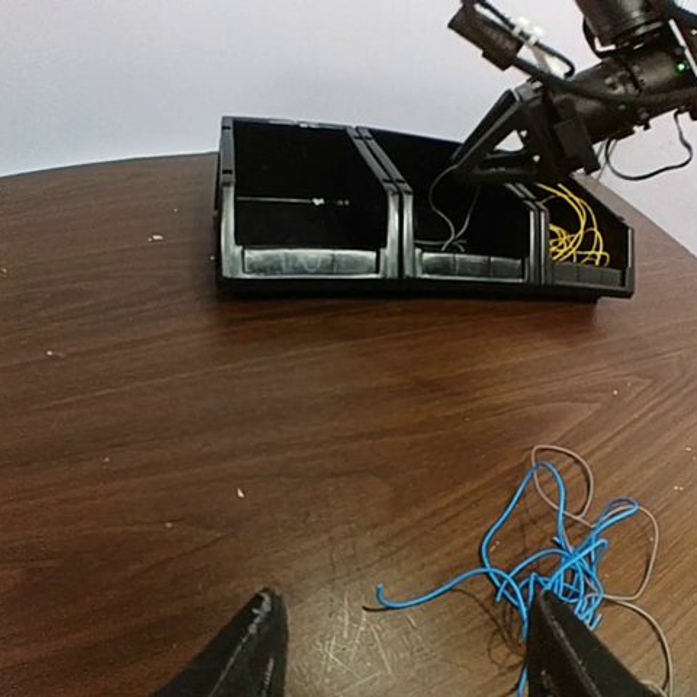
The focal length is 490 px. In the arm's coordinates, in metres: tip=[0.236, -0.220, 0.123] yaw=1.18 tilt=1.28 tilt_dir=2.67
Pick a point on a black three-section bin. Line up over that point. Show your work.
Black three-section bin: at (325, 211)
Going straight down, the gripper lands at: (334, 696)
Offset right in the image: about -0.052 m
Offset up in the image: about 0.384 m
Image right, in the arm's axes = (cos(yaw), sin(yaw)) = (cos(1.18), sin(1.18)) = (0.381, 0.925)
Image up, in the arm's axes = (-sin(yaw), cos(yaw)) = (-0.925, 0.381)
Move = offset right * image right + offset up * image up = -0.052 * (0.381, 0.925) + 0.384 * (-0.925, 0.381) = (-0.375, 0.098) m
New position = tip + move = (0.236, -0.220) + (-0.375, 0.098) = (-0.139, -0.122) m
Length of the move = sqrt((-0.375)^2 + 0.098^2) = 0.388 m
Lined up already (within 0.02 m)? 0.388 >= 0.02, so no
